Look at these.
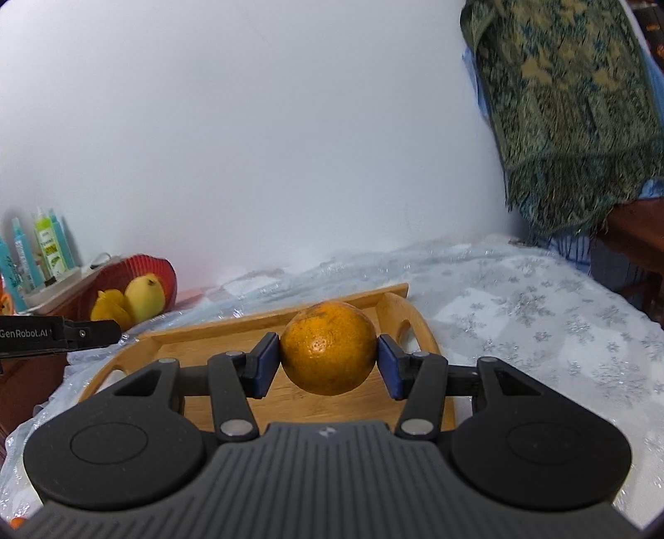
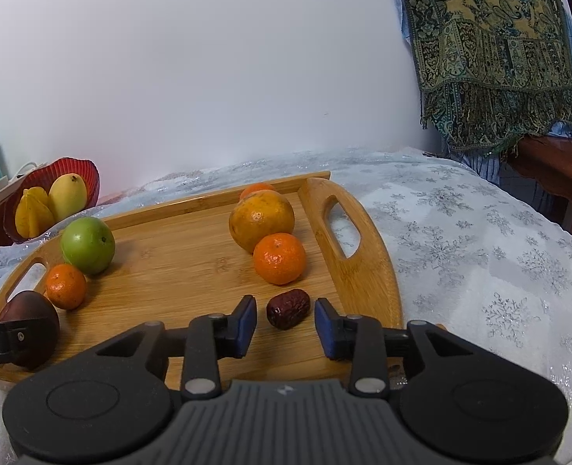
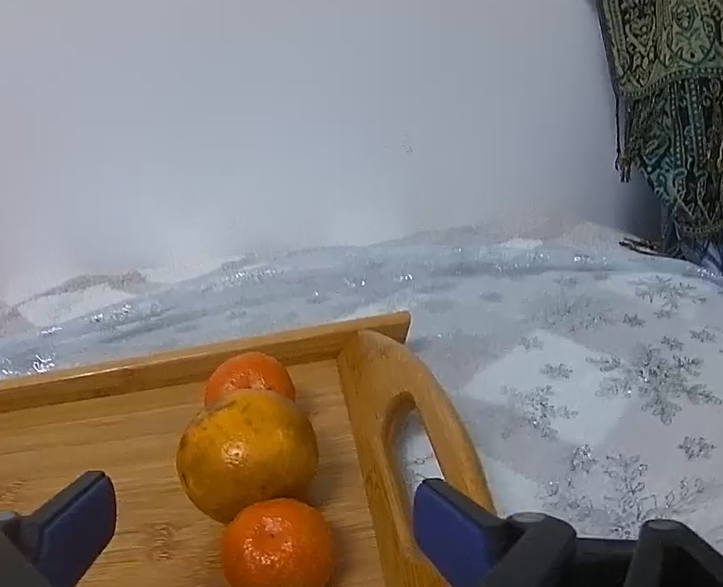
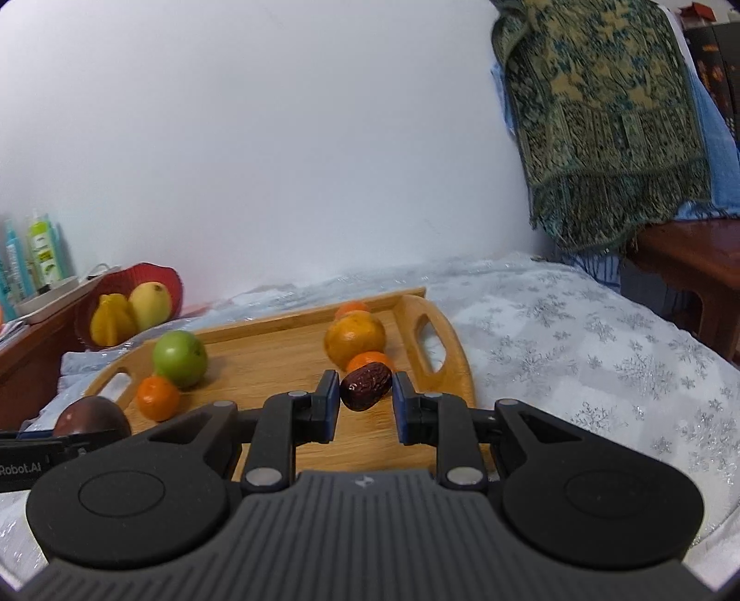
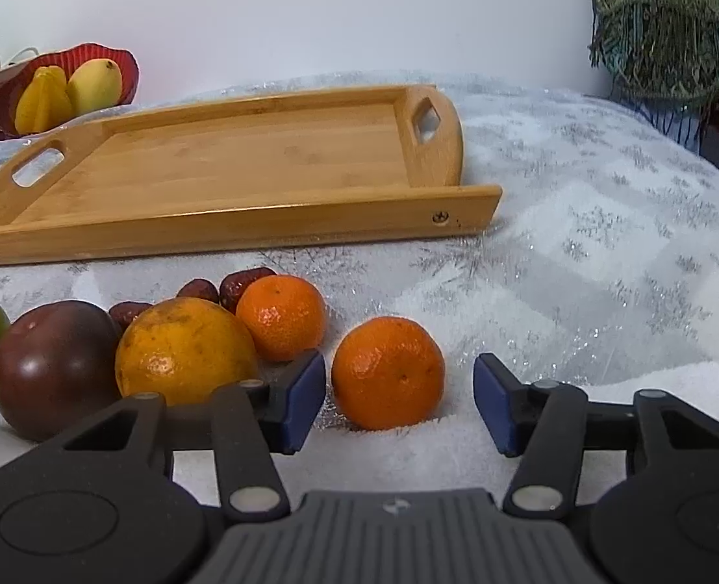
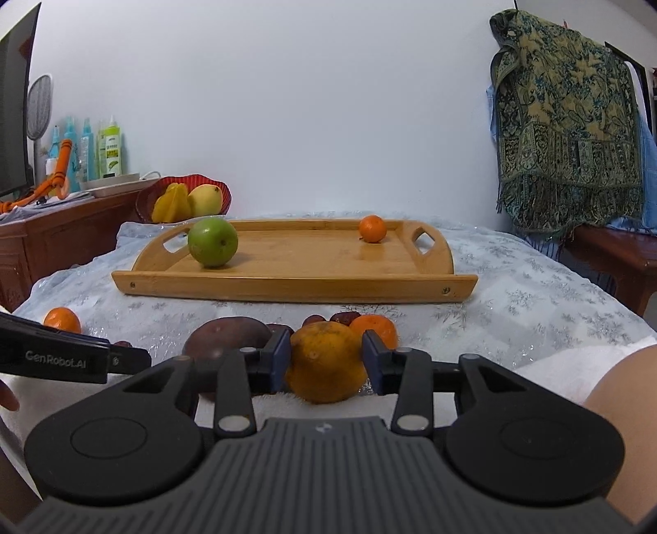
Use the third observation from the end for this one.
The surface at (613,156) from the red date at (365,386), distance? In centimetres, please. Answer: Roughly 70.1 cm.
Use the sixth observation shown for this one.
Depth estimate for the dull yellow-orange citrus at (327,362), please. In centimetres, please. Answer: Roughly 12.7 cm.
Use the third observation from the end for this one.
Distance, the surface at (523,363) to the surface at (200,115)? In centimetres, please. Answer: Roughly 71.2 cm.
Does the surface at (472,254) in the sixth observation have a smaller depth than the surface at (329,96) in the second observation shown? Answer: Yes.
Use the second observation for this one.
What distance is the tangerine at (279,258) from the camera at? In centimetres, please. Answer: Roughly 19.2 cm.
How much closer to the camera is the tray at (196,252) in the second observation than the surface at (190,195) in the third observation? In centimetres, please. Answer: 33.9 cm.
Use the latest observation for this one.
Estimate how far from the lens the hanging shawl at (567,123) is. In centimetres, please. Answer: Roughly 57.0 cm.
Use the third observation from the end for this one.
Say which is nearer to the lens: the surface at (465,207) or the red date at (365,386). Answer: The red date at (365,386).
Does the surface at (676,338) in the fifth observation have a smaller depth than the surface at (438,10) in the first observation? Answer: Yes.
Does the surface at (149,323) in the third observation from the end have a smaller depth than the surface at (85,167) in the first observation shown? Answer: Yes.
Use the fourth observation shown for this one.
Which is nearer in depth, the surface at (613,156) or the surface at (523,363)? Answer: The surface at (523,363).
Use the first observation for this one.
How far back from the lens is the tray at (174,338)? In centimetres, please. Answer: Roughly 37.7 cm.
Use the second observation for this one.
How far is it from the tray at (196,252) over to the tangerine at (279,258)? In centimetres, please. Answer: Roughly 10.1 cm.
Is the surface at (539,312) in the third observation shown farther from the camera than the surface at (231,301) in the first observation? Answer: No.
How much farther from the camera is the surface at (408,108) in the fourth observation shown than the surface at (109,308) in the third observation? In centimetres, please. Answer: 9.1 cm.
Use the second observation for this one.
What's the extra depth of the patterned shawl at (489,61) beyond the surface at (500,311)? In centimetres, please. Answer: Roughly 27.8 cm.
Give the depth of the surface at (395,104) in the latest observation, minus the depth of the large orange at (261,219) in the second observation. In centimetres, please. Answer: 49.3 cm.
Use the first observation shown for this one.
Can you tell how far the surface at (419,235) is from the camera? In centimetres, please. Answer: Roughly 64.7 cm.
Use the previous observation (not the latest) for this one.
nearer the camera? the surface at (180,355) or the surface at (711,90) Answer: The surface at (180,355).
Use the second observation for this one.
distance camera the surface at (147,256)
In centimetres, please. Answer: Roughly 26.3 cm.
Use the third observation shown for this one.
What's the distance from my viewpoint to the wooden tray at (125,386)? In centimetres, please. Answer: Roughly 31.8 cm.
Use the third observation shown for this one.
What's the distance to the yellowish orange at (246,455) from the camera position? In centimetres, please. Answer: Roughly 20.1 cm.
